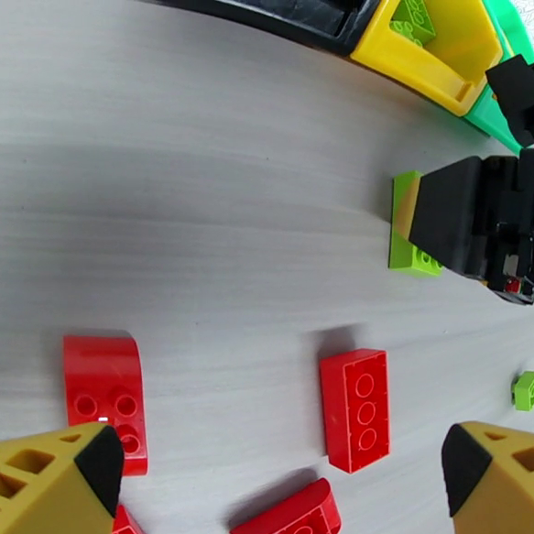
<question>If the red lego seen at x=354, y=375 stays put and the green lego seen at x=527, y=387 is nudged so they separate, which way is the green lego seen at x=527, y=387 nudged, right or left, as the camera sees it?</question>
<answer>right</answer>
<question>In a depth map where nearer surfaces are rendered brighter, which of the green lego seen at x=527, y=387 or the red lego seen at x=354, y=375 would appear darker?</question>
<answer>the green lego</answer>
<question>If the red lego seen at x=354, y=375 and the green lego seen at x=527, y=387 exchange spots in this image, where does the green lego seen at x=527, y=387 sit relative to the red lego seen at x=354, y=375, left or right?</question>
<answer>left</answer>
